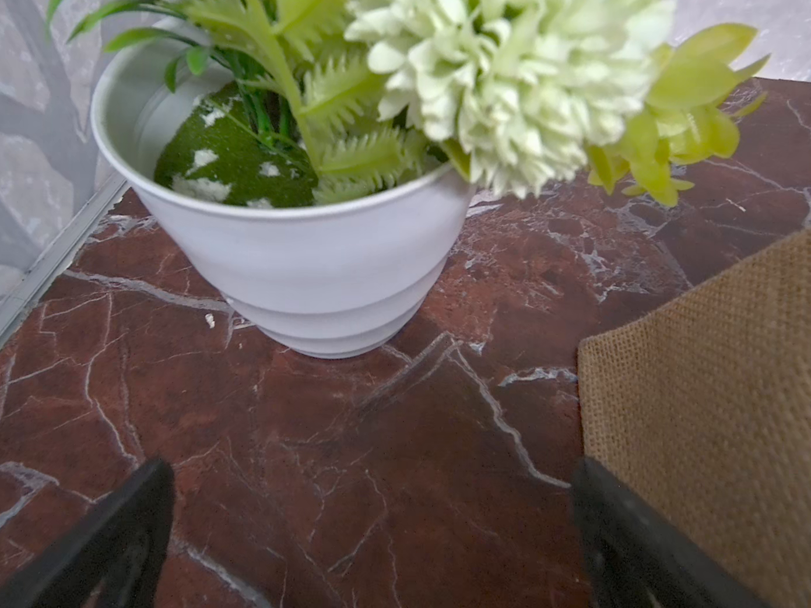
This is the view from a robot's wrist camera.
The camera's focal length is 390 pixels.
Operator: Please estimate the fingertips' distance from the flower pot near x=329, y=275. Round it. Use a full sentence.
Robot: The gap between the jaw tips and the flower pot is about 5 centimeters.
